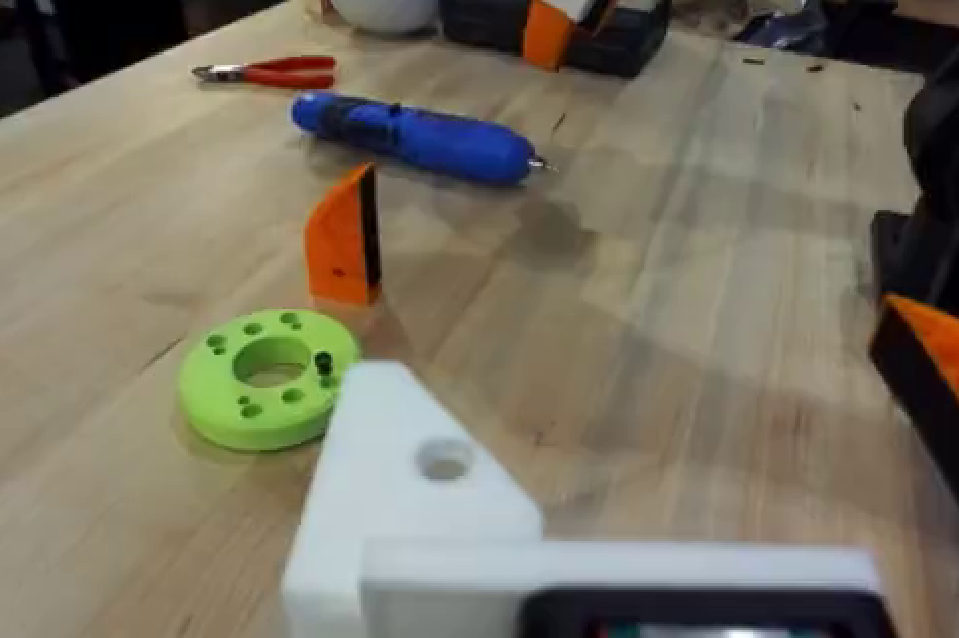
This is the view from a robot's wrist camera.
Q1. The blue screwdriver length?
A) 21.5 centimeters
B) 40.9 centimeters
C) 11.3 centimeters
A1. A)

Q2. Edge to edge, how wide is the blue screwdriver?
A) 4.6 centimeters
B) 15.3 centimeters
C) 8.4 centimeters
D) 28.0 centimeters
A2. A)

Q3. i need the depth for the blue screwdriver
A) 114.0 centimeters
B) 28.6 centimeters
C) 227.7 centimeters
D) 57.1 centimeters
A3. D)

